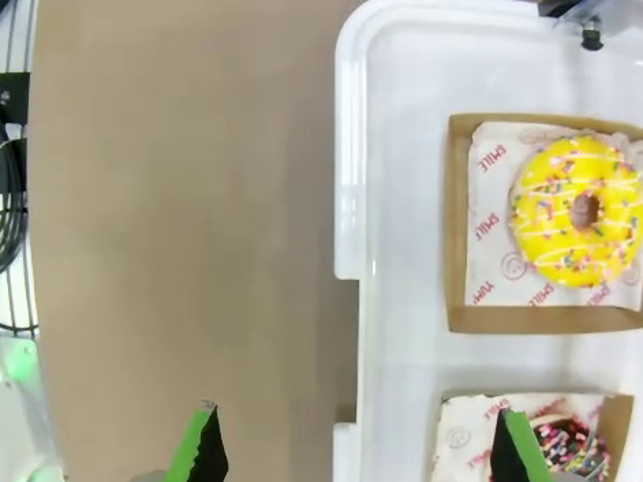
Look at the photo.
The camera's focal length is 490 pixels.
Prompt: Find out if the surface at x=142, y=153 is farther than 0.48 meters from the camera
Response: No

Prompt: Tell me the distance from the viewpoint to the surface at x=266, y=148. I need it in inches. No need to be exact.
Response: About 13 inches.

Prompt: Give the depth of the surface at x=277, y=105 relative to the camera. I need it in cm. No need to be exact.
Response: Looks like 32 centimeters.

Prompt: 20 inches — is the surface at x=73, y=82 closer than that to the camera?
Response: Yes

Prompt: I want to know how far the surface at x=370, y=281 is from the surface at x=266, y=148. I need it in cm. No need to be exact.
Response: roughly 11 centimeters

